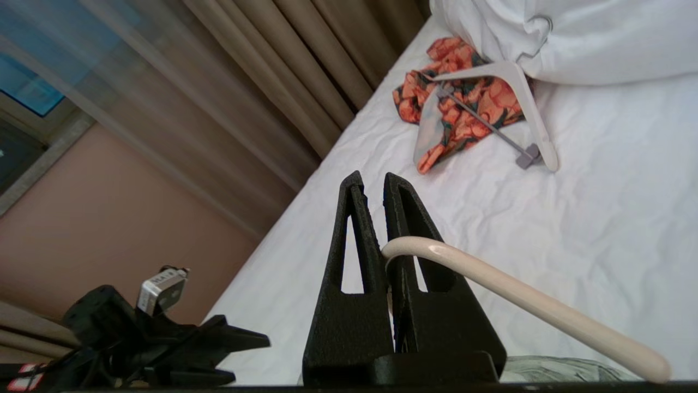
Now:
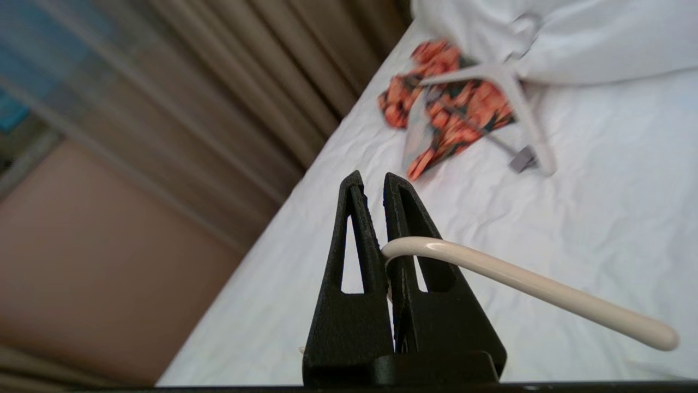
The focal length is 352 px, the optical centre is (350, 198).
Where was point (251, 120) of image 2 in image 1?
[270, 111]
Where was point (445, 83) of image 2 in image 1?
[458, 80]
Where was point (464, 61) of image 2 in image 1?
[477, 59]
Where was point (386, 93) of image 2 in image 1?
[400, 88]
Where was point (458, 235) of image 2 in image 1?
[463, 226]
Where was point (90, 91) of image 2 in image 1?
[119, 80]
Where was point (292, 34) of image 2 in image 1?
[311, 28]
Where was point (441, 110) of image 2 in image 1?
[453, 106]
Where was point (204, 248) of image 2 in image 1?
[221, 233]
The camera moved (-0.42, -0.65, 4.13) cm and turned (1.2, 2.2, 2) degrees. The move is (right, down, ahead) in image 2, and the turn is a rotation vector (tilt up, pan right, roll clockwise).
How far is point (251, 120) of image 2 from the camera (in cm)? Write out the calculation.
Match in image 1: (270, 111)
Lens distortion: small
With the camera's turn undone = (270, 111) rotated by (-1.2, -2.2, -2) degrees = (253, 121)
Shift in x = 253 - 251 = 2 px, too small to triangulate
Estimated depth ≈ 160.4 cm
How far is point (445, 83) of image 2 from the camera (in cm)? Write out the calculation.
Match in image 1: (458, 80)
Lens distortion: small
With the camera's turn undone = (458, 80) rotated by (-1.2, -2.2, -2) degrees = (439, 86)
Shift in x = 439 - 445 = -6 px, too small to triangulate
Estimated depth ≈ 85.3 cm
